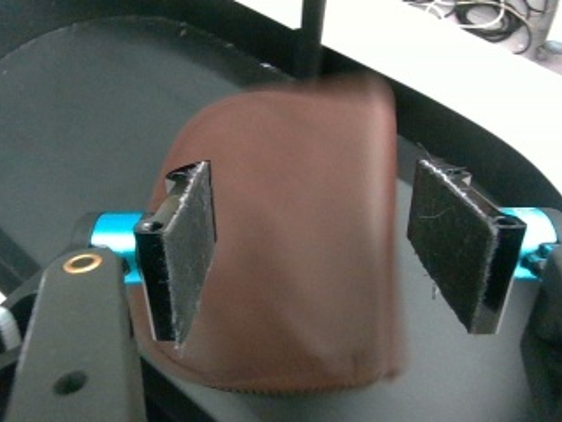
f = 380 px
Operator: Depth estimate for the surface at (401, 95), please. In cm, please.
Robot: around 16.1 cm
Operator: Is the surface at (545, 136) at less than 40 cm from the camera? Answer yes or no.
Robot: yes
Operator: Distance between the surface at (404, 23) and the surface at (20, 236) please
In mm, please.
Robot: around 244 mm
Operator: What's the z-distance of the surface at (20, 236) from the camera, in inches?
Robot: around 6.1 in
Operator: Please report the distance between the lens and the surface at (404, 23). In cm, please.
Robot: around 24.4 cm
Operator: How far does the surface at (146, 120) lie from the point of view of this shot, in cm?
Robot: around 18.4 cm
